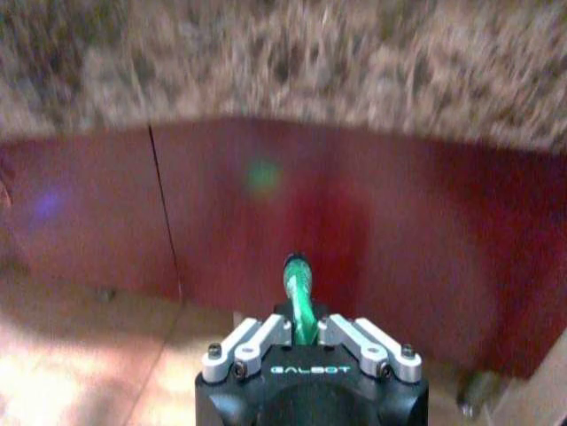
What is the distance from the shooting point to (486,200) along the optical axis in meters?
0.400

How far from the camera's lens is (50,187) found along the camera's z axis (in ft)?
1.847
